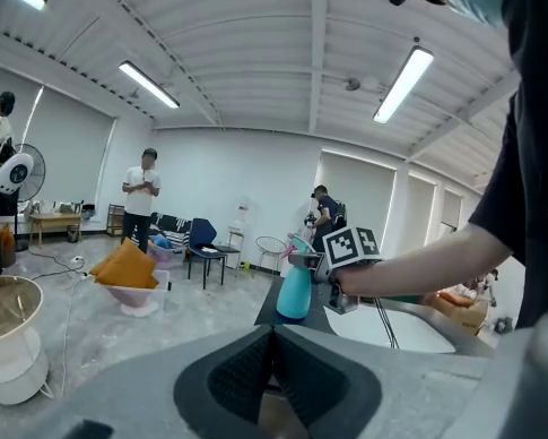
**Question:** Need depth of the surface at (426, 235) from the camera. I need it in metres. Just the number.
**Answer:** 2.98

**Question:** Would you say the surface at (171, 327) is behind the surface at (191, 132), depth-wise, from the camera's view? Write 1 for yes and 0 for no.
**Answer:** 0

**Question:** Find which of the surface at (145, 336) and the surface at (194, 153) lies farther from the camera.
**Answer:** surface at (194, 153)

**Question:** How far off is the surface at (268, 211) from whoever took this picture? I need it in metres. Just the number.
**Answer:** 3.31

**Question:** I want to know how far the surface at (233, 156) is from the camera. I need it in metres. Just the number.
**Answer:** 3.49

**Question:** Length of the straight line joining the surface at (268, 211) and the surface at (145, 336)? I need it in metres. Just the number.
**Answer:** 2.74

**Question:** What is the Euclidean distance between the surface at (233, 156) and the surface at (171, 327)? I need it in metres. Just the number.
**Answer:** 3.24

